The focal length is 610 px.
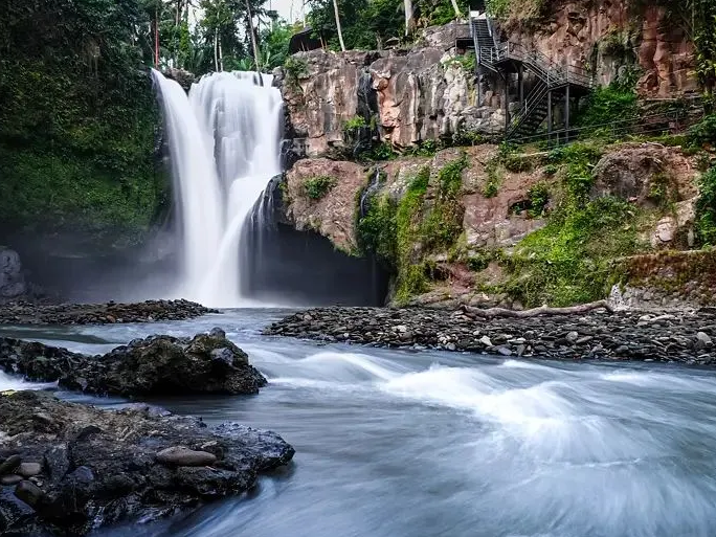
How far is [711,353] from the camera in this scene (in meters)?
9.09

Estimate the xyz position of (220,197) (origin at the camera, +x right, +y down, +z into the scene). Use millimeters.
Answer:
(-5888, -2996, 25727)

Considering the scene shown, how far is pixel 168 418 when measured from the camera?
4.58 meters

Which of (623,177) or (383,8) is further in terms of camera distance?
(383,8)

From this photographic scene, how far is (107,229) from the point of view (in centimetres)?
2344

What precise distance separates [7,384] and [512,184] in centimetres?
1427

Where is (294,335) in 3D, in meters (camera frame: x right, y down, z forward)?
(-1.29, 1.36, 12.08)

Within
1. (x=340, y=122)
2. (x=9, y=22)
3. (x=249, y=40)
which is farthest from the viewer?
(x=249, y=40)

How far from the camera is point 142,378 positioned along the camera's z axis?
621 centimetres

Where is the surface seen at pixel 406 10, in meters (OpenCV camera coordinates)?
(2.44, -13.22, 32.36)

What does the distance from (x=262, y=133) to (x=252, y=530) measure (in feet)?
82.7

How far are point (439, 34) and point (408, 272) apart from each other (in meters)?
12.4

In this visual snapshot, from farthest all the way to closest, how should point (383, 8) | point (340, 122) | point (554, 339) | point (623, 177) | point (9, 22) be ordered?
point (383, 8) > point (340, 122) > point (9, 22) > point (623, 177) > point (554, 339)

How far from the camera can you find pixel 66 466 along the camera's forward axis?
329 centimetres

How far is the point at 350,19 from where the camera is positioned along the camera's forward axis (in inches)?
1513

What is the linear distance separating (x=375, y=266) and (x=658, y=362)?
473 inches

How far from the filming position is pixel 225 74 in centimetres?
2875

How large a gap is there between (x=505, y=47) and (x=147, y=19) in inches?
669

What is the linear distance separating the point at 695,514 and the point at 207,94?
27389mm

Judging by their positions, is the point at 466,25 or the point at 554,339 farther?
the point at 466,25

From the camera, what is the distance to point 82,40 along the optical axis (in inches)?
930

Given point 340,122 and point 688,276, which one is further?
point 340,122

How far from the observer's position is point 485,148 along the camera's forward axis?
781 inches
